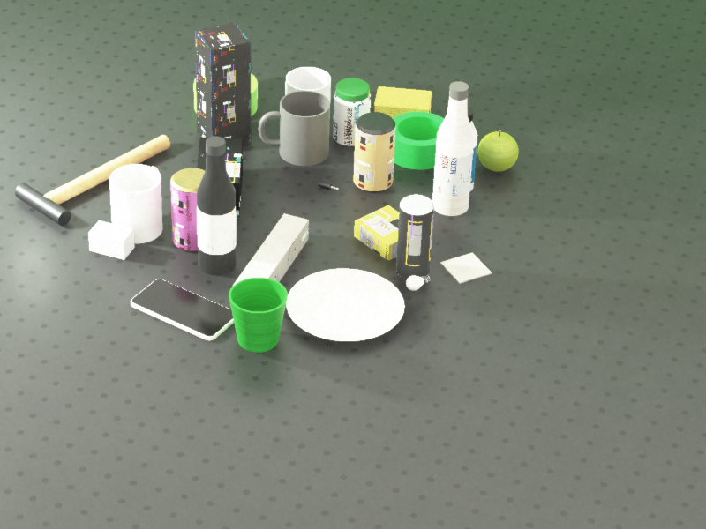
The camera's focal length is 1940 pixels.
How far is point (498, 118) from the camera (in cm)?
342.9
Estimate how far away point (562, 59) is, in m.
3.599
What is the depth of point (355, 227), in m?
3.120
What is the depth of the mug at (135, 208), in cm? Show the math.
Physical span ≈ 12.7 cm
Edge pixels: (134, 164), (137, 242)
Apparent span = √((137 - 134)² + (242 - 164)²) = 78 px
Distance = focal length × physical span / apparent span = 1940 × 12.7 / 78 = 315.9 cm
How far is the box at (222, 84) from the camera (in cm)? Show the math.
Physical span ≈ 9.5 cm
Edge pixels: (196, 84), (251, 84)
Apparent span = 251 - 196 = 55 px
Distance = focal length × physical span / apparent span = 1940 × 9.5 / 55 = 335.1 cm
